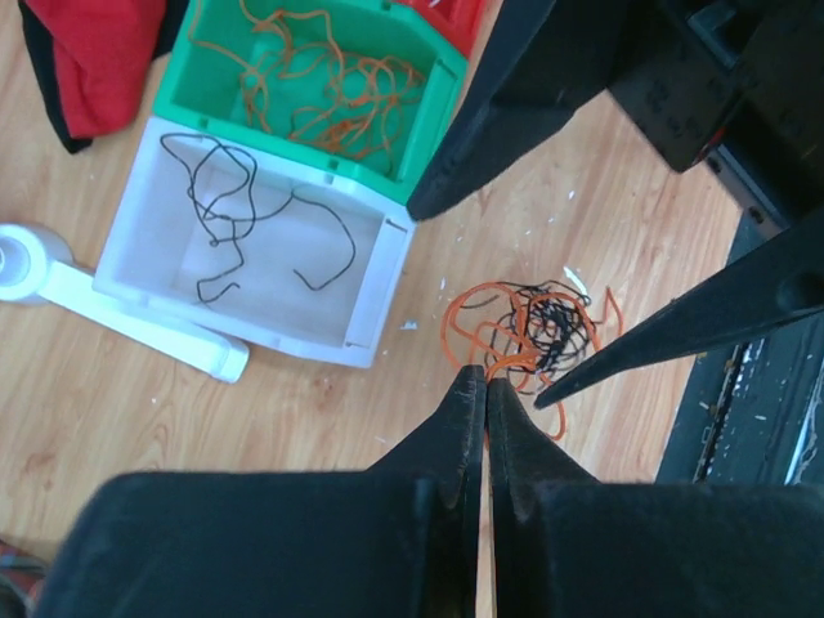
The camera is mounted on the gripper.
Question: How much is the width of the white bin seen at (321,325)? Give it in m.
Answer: about 0.118 metres

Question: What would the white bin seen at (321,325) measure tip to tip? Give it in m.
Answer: about 0.184 metres

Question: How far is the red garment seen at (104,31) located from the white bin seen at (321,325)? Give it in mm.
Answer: about 261 millimetres

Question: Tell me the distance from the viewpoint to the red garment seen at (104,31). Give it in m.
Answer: about 0.397 metres

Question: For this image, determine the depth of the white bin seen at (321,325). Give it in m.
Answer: about 0.434 metres

